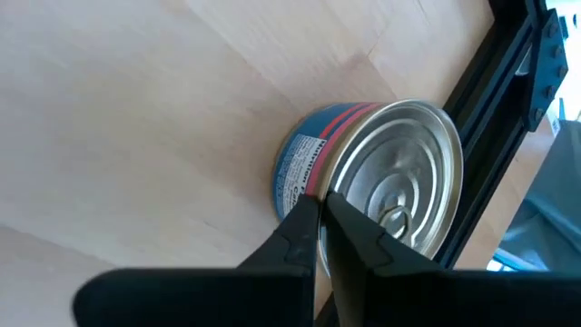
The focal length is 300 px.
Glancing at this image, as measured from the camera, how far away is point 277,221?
0.455 ft

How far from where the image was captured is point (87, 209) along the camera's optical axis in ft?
0.33

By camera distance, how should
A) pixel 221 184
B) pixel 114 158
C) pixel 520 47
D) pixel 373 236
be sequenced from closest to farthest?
pixel 373 236 < pixel 114 158 < pixel 221 184 < pixel 520 47

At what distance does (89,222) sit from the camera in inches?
3.97

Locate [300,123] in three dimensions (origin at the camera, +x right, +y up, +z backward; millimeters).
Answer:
(4, 17, -131)

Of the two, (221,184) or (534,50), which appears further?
(534,50)

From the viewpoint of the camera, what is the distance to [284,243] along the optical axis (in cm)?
6.9

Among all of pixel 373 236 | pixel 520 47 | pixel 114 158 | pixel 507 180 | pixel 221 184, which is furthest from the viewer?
pixel 507 180

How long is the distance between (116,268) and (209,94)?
7.3 cm

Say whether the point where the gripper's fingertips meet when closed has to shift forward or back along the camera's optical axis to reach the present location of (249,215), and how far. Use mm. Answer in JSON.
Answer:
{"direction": "forward", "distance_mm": 22}

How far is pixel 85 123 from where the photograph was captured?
9.3 cm

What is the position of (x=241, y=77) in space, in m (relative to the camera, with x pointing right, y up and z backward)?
(-0.019, 0.033, -0.114)

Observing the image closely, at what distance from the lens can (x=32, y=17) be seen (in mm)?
82

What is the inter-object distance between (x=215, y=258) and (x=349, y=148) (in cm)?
7.4

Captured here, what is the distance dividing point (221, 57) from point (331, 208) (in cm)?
6.8

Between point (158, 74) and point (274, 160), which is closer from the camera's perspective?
point (158, 74)

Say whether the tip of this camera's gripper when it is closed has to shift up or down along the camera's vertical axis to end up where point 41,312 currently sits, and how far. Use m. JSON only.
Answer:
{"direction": "down", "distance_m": 0.033}

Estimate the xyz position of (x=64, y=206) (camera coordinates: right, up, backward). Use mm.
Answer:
(-75, -14, -96)

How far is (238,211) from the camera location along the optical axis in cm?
12.8

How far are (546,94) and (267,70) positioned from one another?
196mm

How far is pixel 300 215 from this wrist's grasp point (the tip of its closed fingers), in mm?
24

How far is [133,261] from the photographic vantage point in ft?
0.36

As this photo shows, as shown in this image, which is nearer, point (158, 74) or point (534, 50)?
point (158, 74)

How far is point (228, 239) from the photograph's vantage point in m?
0.13

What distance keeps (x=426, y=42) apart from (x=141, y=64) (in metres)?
0.14

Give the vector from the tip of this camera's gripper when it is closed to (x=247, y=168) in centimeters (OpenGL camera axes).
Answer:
(-2.9, 1.6, -1.6)

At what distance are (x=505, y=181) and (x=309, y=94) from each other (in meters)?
0.18
